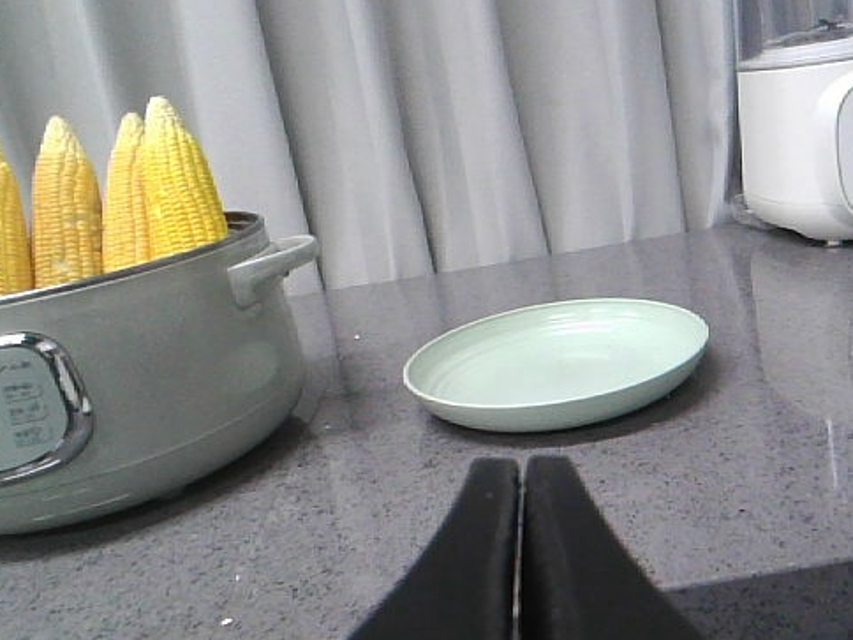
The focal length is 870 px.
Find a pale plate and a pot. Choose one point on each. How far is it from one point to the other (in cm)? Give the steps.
Pale plate: pixel (556, 365), depth ≈ 59.6 cm
Pot: pixel (113, 385), depth ≈ 45.0 cm
Offset across the image ≈ 23.2 cm
Depth offset = 59.6 - 45.0 = 14.6 cm
Total distance = sqrt(offset across the image^2 + depth offset^2) = sqrt(23.2^2 + 14.6^2) = 27.4 cm
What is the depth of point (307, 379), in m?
0.68
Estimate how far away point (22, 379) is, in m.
0.43
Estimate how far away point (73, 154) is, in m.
0.61
